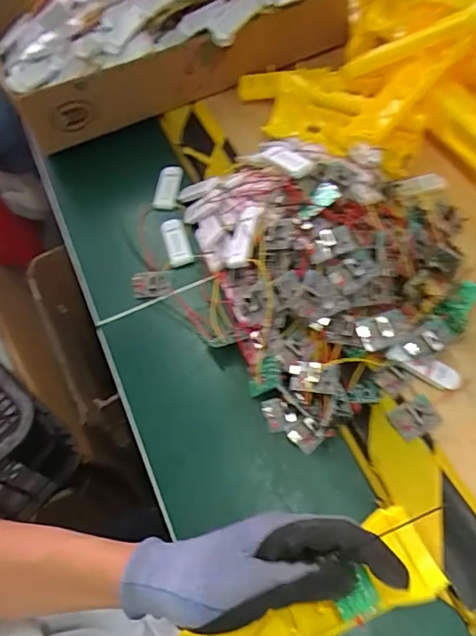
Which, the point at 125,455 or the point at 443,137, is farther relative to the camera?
the point at 125,455

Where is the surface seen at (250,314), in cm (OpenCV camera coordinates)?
(1.0, -0.2, 40.2)

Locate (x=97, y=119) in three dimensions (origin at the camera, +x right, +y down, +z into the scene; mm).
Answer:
(-156, -220, 546)

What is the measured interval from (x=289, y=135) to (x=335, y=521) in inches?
15.20

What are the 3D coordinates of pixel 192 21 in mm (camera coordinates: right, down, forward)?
(-44, -288, 481)

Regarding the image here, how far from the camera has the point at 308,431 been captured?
37.9 cm

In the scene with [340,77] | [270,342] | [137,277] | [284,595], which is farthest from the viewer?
[340,77]

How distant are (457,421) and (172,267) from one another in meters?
0.29

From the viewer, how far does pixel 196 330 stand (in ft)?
1.47

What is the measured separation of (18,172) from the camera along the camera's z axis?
1.14 metres

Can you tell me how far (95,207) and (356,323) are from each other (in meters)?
0.35

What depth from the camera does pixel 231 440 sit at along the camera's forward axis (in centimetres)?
39.7

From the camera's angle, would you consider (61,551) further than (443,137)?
No

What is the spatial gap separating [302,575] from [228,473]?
0.415 ft

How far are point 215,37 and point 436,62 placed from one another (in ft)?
0.73

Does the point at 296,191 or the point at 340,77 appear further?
the point at 340,77

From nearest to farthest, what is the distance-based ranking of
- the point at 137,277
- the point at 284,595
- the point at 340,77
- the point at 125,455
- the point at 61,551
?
the point at 284,595 < the point at 61,551 < the point at 137,277 < the point at 340,77 < the point at 125,455

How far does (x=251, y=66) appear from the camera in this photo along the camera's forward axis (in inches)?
22.04

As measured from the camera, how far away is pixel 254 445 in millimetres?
390

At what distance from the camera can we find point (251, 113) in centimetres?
59.6

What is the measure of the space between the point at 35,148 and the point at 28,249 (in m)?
0.67

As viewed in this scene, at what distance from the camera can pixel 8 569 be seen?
336 millimetres

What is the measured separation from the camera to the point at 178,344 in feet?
1.46
